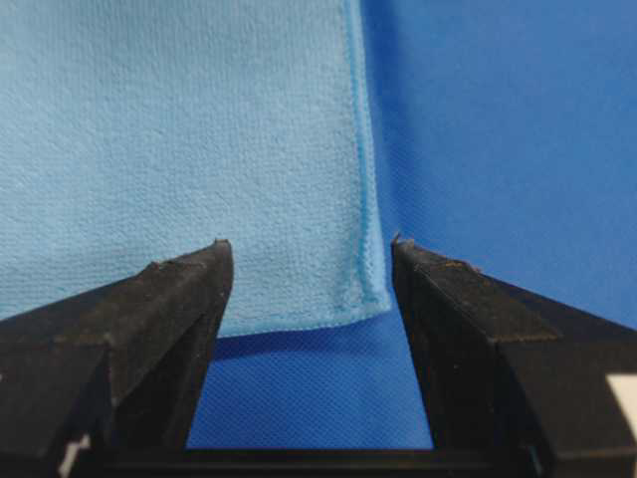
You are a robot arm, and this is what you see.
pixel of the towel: (179, 128)
